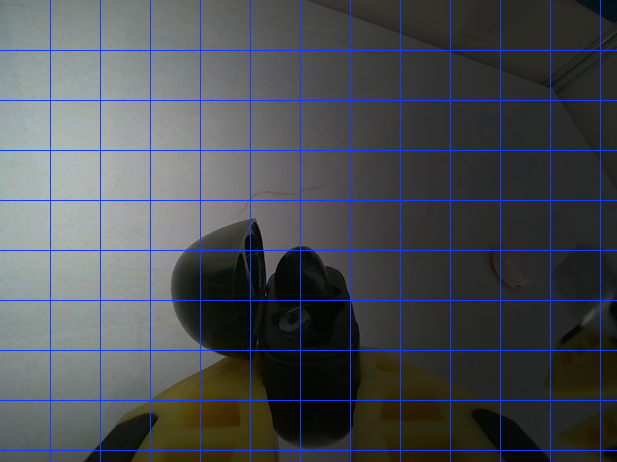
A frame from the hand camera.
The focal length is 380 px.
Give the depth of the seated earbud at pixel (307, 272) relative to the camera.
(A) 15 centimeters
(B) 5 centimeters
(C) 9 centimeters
(C) 9 centimeters
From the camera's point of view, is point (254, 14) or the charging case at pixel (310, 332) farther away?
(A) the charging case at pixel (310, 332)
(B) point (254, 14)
(B) point (254, 14)
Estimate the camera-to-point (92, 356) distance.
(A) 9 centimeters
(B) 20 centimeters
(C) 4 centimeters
(B) 20 centimeters
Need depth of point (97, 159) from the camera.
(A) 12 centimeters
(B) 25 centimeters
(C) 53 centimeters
(B) 25 centimeters
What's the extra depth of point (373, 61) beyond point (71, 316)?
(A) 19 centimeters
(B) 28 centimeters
(B) 28 centimeters
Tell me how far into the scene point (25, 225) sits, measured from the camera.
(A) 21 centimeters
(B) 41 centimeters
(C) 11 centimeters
(A) 21 centimeters
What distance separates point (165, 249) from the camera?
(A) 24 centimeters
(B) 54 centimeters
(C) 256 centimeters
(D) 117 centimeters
(A) 24 centimeters
